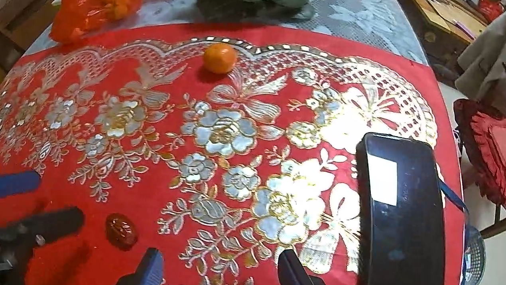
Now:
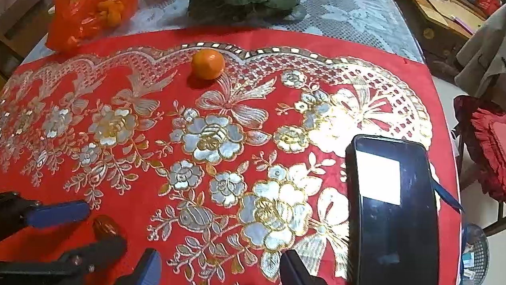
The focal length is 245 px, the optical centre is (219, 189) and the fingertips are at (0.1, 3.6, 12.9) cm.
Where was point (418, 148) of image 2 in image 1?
[425, 148]
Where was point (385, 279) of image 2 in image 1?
[395, 275]
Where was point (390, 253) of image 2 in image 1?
[400, 249]
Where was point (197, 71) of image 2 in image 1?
[209, 65]
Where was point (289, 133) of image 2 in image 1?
[302, 129]
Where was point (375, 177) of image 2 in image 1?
[385, 174]
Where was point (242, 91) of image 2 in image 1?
[254, 86]
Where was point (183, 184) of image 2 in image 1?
[195, 177]
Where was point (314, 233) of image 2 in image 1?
[327, 228]
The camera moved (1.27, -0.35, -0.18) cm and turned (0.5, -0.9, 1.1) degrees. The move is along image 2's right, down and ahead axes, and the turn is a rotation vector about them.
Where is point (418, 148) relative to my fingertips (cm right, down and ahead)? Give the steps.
Same point in image 1: (425, 148)
Lens distortion: too large to triangulate
Depth ~ 15.3 cm
Right of the camera ~ 16.7 cm
Down from the camera ~ -3.4 cm
Offset = (right, down, depth) - fingertips = (16.7, -3.4, 15.3) - (0.1, 3.6, 12.9) = (16.6, -7.0, 2.4) cm
Would the fingertips close on that exact spot? no
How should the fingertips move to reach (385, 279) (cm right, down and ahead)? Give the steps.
Same point in image 1: (395, 275)
Lens distortion: too large to triangulate
Depth ~ 12.8 cm
Right of the camera ~ 11.1 cm
Down from the camera ~ 6.0 cm
Offset = (right, down, depth) - fingertips = (11.1, 6.0, 12.8) - (0.1, 3.6, 12.9) = (11.0, 2.4, -0.1) cm
Would the fingertips close on that exact spot? no
